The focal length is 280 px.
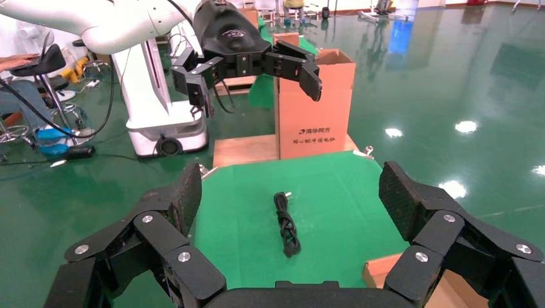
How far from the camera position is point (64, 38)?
13.290 ft

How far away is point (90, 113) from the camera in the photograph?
2971 mm

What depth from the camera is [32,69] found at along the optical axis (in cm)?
206.2

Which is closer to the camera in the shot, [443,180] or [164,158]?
[443,180]

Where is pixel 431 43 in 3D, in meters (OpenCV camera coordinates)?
(2.424, -1.747, 4.285)

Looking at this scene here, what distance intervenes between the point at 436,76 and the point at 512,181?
74.51 inches

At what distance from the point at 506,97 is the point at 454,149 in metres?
1.299

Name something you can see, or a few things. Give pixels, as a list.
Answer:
- tall cardboard carton (315, 106)
- power cord (286, 226)

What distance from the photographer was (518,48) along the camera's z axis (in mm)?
3984

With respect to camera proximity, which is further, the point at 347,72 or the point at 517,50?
the point at 517,50

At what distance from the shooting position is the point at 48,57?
213.2 cm

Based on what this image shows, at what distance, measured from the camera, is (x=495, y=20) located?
5.251m

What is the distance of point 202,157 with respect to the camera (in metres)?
2.246

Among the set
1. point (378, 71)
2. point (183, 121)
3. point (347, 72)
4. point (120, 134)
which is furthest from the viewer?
point (378, 71)

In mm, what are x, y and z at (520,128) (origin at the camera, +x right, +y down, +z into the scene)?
(2038, -235, 2293)

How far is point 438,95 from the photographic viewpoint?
2842 mm

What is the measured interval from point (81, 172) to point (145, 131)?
58.9 centimetres

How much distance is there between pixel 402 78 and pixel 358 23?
2.782 m
